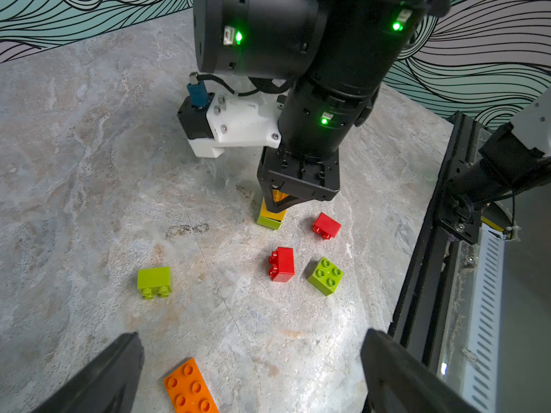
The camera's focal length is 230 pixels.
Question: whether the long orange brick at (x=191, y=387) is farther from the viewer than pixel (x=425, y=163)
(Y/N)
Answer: N

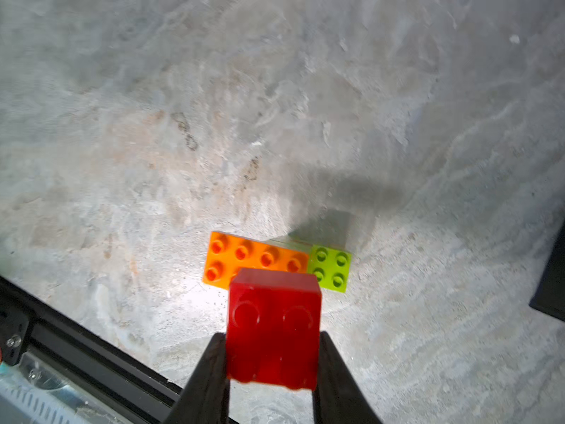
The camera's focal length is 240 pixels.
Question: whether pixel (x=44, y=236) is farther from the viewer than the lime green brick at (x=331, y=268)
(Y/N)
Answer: Y

